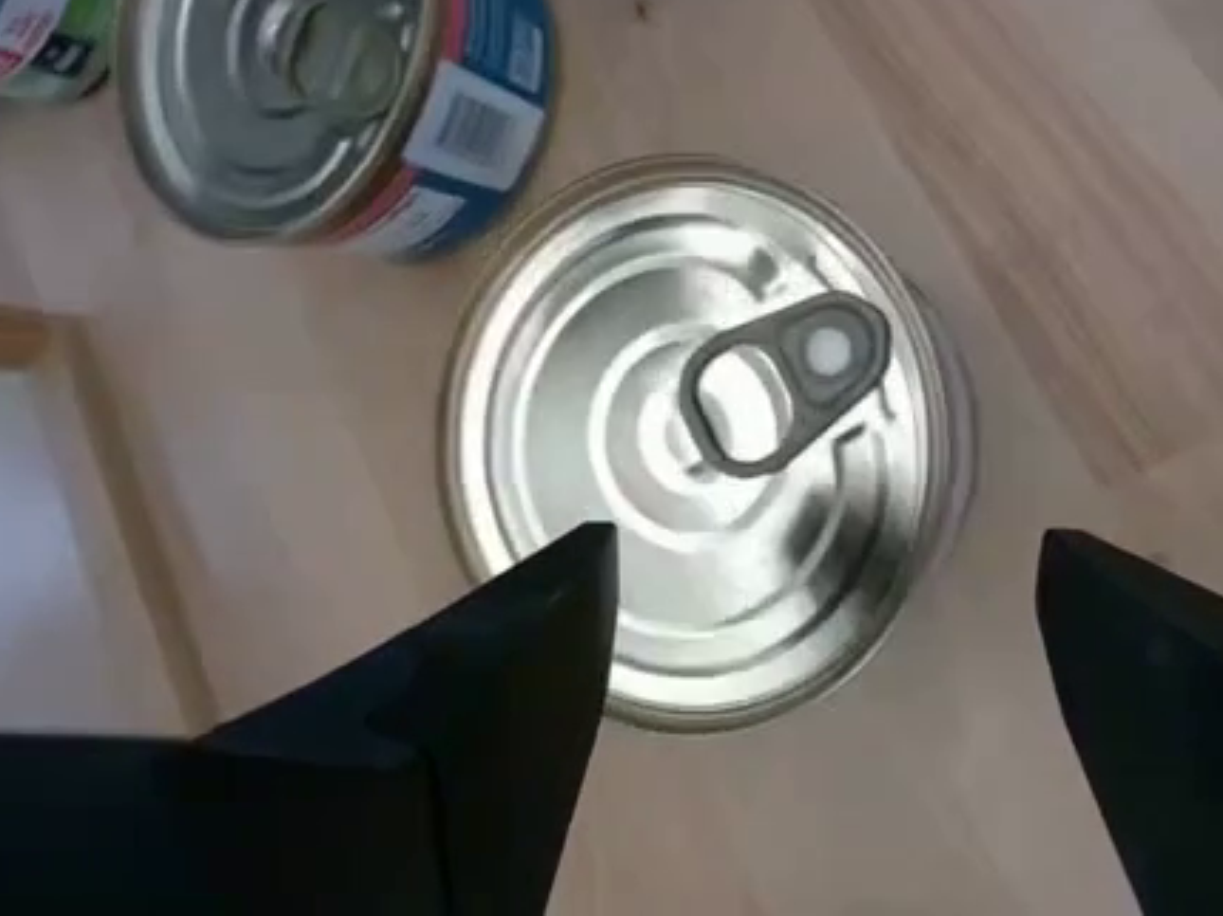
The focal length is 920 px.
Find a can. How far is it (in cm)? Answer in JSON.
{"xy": [337, 32], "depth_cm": 16.9}
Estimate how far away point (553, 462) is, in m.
0.145
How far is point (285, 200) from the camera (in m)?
0.171
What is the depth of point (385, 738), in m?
0.057
